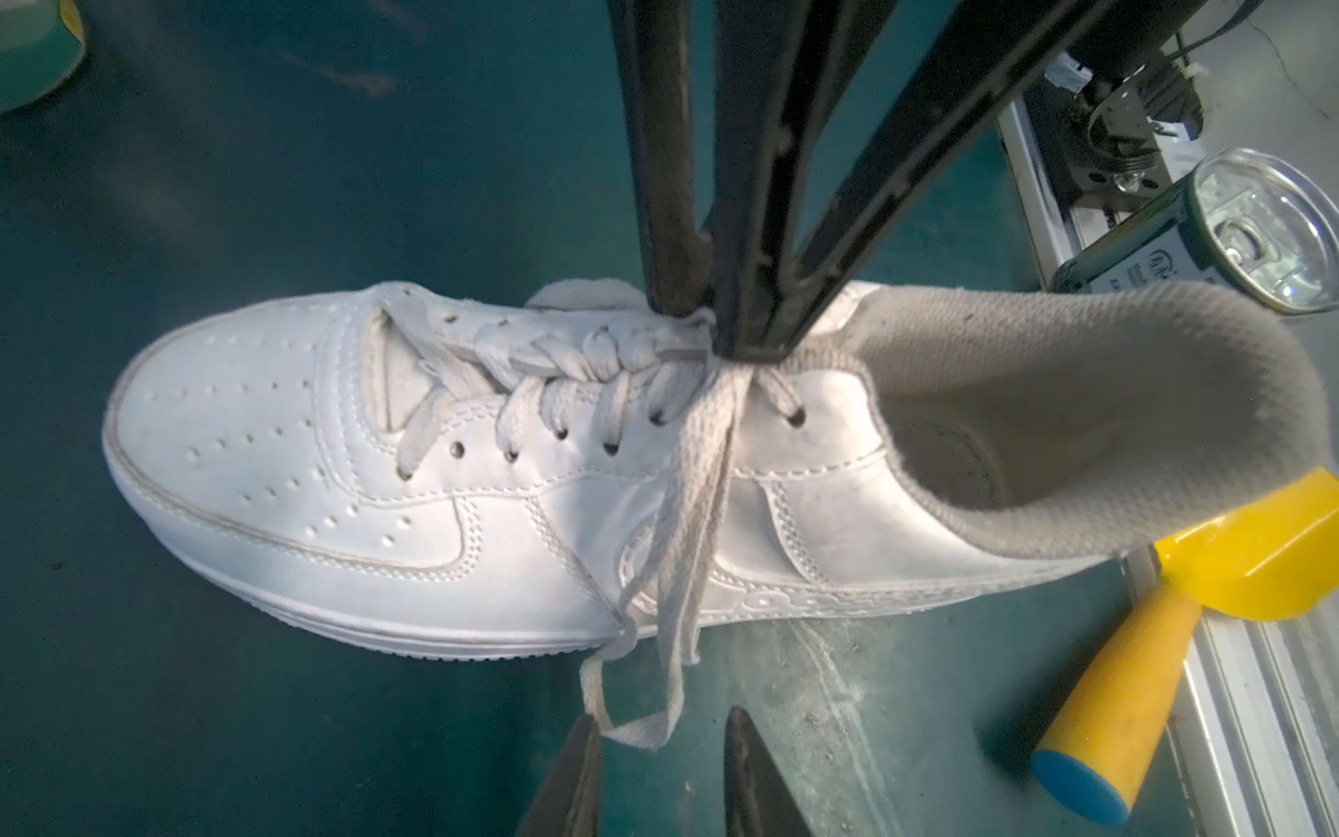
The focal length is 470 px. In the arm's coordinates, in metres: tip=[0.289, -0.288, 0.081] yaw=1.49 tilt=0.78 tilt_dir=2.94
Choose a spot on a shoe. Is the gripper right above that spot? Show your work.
Shoe: at (457, 480)
Where the gripper would land: (631, 687)
Offset right in the picture ≈ -0.046 m
Offset up in the picture ≈ 0.048 m
Picture right, in the arm's axes = (cos(yaw), sin(yaw)) = (cos(1.49), sin(1.49)) = (0.081, 0.997)
Picture up, in the arm's axes = (-sin(yaw), cos(yaw)) = (-0.997, 0.081)
Move = offset right · picture right + offset up · picture up = -0.046 · (0.081, 0.997) + 0.048 · (-0.997, 0.081) = (-0.052, -0.042) m
New position = tip + move = (0.289, -0.288) + (-0.052, -0.042) = (0.237, -0.330) m
Distance to move = √((-0.052)² + (-0.042)²) = 0.067 m
Lined up (within 0.02 m)? 0.067 ≥ 0.02, so no
